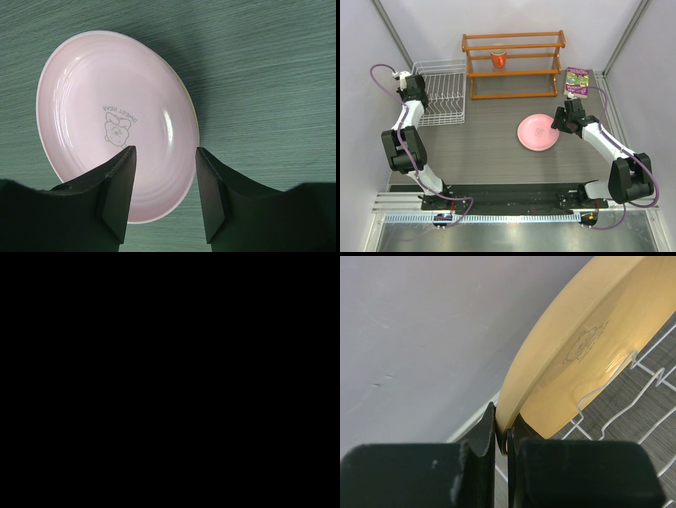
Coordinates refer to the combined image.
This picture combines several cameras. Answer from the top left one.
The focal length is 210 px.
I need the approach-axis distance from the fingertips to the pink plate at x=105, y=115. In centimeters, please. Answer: about 7.8 cm
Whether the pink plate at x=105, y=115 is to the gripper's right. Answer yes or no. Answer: no
